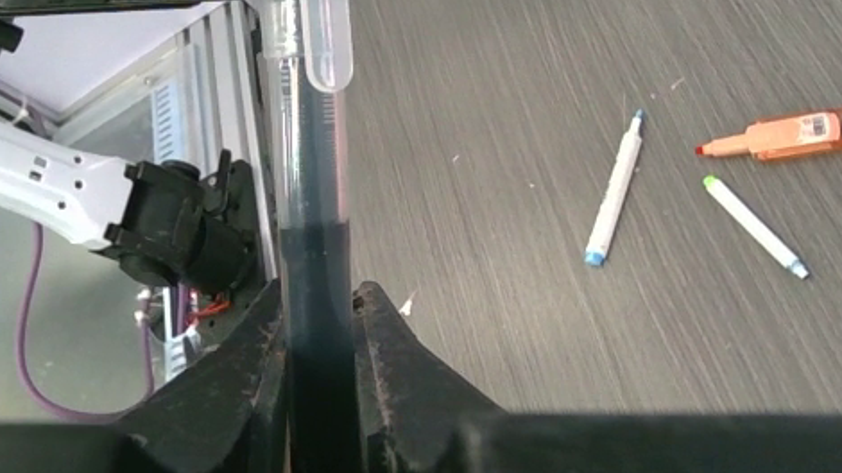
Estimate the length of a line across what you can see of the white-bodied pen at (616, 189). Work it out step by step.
Actual size ≈ 11.4 cm
Opposite edges: (592, 266), (642, 111)
Size in pixels = sqrt((642 - 592)^2 + (266 - 111)^2) = 163 px
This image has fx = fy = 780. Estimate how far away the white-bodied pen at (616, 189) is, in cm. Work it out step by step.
Depth = focal length * actual size / size in pixels = 780 * 11.4 / 163 = 54.6 cm
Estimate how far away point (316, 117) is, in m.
0.10
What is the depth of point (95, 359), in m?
0.74
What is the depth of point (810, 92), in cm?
47.6
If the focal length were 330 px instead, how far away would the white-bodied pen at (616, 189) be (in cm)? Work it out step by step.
Depth = focal length * actual size / size in pixels = 330 * 11.4 / 163 = 23.1 cm
